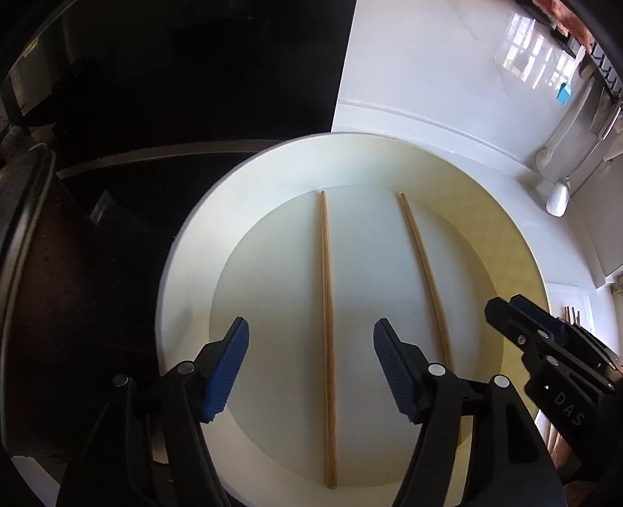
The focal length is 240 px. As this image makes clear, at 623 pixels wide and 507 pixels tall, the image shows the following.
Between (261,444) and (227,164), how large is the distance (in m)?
0.280

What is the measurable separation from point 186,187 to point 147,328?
17.8 cm

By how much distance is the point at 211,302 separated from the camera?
0.531 ft

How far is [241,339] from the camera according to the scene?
104mm

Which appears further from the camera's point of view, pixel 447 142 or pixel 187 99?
pixel 447 142

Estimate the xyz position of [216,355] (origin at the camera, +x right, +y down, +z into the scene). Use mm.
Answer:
(-38, 37, 84)

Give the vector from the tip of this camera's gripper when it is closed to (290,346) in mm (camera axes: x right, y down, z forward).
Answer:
(-14, 24, 25)

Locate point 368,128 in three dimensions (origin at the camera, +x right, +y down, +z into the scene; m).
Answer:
(0.087, -0.201, 0.320)

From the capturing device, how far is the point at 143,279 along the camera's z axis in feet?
0.441

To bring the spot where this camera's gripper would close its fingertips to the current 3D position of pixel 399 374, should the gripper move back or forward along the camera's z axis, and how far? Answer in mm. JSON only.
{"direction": "back", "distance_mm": 50}

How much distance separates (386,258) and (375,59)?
0.268 meters

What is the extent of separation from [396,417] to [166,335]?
0.516 feet

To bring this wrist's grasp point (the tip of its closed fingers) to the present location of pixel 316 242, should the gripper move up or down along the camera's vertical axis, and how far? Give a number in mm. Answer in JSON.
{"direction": "up", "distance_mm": 49}

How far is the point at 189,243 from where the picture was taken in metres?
0.128

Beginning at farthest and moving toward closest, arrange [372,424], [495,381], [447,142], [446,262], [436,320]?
[447,142] > [446,262] > [436,320] > [372,424] > [495,381]

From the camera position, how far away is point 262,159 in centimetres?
15.9

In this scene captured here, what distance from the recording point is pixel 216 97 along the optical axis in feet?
0.690

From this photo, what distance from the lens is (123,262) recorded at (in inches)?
4.94

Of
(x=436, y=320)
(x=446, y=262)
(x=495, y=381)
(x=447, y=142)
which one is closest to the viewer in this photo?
(x=495, y=381)

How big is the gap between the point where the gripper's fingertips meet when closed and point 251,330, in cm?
5.1

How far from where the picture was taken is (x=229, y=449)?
0.091 m

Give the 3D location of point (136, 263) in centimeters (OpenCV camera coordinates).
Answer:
(-12.6, 0.2, 13.8)

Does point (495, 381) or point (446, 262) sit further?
point (446, 262)

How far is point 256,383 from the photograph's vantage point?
0.141m

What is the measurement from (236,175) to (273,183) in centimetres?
4.0

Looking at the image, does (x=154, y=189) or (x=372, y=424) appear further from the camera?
(x=154, y=189)

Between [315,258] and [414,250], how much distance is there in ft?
0.295
